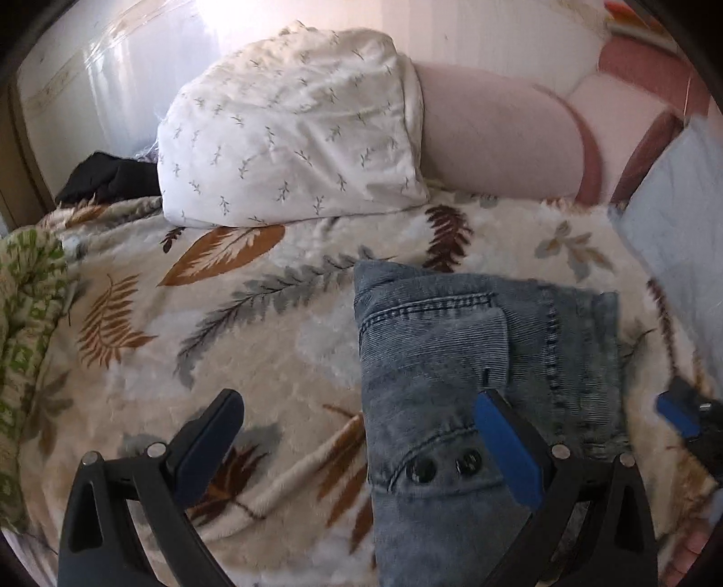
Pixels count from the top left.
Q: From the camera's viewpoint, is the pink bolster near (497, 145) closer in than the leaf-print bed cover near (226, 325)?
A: no
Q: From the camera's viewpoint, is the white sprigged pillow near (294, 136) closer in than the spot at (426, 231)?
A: yes
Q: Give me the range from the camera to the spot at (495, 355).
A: The camera is 15.0 cm from the spot at (495, 355).
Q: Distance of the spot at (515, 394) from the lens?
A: About 14.0 cm.
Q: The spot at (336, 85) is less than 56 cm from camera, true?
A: yes
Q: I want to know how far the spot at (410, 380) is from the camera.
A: The spot at (410, 380) sits about 14.5 cm away.
